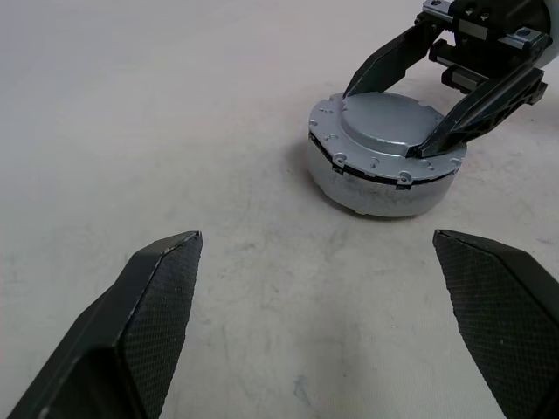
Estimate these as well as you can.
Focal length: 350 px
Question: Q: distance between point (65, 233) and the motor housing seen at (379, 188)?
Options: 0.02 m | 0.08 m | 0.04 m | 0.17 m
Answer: 0.17 m

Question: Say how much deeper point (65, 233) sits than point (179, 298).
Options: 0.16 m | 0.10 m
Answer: 0.10 m

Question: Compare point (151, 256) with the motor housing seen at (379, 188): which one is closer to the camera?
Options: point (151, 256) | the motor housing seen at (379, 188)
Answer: point (151, 256)

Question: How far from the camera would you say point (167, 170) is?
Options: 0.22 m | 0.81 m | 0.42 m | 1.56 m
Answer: 0.22 m

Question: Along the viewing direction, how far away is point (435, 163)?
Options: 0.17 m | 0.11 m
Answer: 0.17 m

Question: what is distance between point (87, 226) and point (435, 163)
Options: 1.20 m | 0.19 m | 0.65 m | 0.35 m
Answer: 0.19 m

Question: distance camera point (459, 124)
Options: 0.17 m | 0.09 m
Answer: 0.17 m

